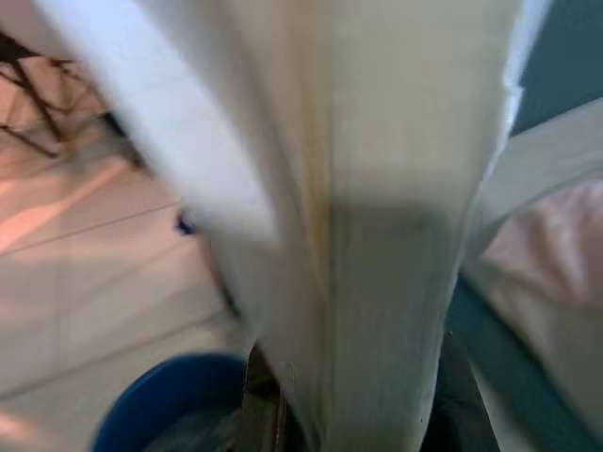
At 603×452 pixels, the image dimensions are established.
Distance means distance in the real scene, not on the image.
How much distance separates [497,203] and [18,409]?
3.538ft

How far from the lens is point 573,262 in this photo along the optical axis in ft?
1.633

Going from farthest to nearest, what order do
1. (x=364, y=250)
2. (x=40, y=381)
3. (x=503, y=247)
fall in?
(x=40, y=381) > (x=503, y=247) > (x=364, y=250)

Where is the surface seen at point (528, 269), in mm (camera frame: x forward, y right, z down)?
(558, 320, 61)

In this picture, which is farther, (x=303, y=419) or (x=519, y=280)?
(x=519, y=280)

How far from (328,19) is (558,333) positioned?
2.147 ft

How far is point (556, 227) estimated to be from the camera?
0.501m

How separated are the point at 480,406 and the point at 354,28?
6.2 cm

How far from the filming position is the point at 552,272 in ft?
1.738

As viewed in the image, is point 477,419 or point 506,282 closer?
point 477,419

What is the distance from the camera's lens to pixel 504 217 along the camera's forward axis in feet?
2.002

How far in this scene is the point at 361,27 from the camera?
0.059 m

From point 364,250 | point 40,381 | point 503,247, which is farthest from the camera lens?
point 40,381

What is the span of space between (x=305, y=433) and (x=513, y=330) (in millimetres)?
744

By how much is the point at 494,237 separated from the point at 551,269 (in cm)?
9.5

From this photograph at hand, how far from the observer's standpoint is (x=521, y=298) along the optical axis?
61.0cm

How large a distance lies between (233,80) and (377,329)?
0.048 m

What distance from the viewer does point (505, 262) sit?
0.578 meters

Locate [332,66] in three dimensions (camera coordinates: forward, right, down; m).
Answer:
(0.059, 0.004, -0.025)

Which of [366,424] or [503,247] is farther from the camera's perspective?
[503,247]

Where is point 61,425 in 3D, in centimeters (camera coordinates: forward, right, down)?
(83.1, -52.5, 42.5)

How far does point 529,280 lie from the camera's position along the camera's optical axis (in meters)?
0.578

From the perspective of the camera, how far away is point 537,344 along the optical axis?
631mm
